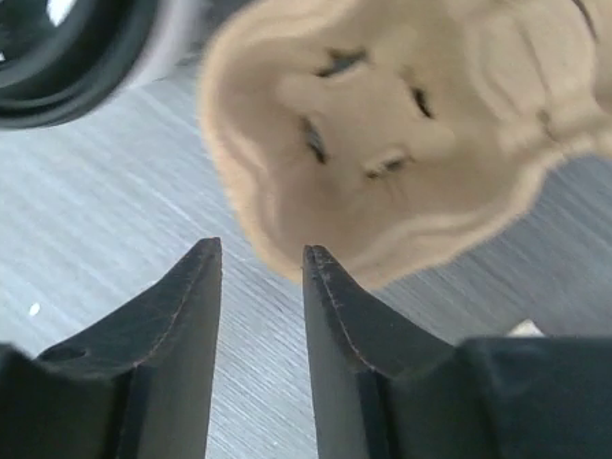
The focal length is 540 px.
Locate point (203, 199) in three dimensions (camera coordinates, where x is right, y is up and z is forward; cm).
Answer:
(-4.8, 1.4, 24.8)

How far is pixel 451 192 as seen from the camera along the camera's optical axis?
0.620 feet

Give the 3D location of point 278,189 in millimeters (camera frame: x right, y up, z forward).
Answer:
(-10, 14, 188)

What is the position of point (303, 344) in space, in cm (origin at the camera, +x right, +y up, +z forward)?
(-0.2, -5.5, 26.4)

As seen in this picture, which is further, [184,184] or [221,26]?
[184,184]

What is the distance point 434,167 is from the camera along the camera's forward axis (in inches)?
8.02

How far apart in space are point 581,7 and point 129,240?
0.21 meters

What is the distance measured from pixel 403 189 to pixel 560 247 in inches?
3.54

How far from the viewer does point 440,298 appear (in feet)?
0.83

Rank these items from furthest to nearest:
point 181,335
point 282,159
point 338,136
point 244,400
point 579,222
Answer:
point 244,400, point 579,222, point 338,136, point 282,159, point 181,335

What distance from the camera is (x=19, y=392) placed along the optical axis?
0.122 feet

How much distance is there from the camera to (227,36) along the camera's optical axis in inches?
6.76

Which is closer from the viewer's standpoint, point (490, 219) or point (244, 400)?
point (490, 219)

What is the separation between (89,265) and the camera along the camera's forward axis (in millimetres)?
261

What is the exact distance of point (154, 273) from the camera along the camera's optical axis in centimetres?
26.0

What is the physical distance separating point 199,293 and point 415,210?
103 mm

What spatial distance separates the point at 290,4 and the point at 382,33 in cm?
4.8

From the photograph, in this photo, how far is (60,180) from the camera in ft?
0.82

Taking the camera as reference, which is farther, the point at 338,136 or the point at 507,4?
the point at 338,136

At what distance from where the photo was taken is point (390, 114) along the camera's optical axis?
0.707 ft

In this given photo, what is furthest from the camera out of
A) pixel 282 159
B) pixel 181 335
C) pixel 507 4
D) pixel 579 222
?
pixel 579 222

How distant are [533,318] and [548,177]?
0.07m

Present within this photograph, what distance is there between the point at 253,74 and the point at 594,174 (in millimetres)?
152
